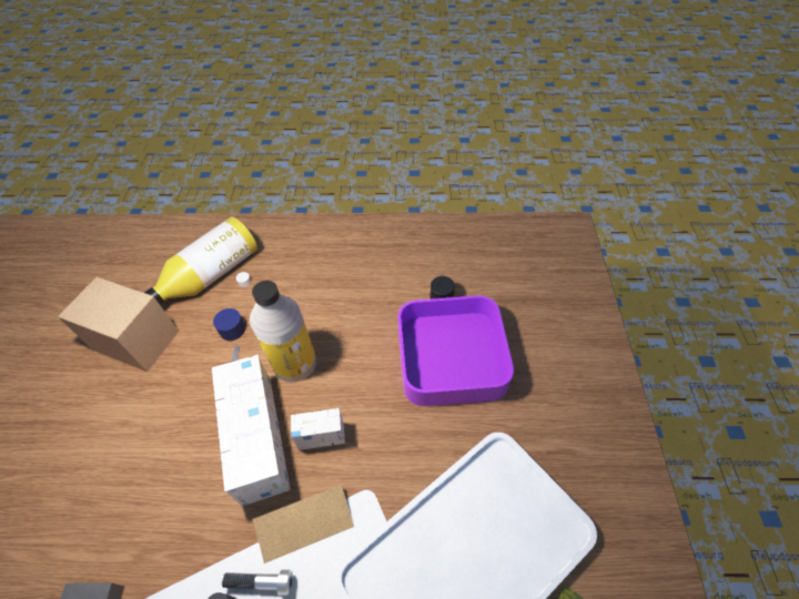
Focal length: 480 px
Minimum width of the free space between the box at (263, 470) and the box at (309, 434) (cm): 2.0 cm
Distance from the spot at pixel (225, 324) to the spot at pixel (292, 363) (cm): 14.3 cm
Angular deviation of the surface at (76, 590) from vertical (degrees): 90°
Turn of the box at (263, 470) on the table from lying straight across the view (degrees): 72°
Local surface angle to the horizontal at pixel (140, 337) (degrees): 90°
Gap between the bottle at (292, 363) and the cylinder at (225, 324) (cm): 6.8 cm
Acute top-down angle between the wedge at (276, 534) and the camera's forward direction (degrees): 71°
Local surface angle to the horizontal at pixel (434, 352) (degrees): 0°
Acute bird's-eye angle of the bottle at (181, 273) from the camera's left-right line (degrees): 49°
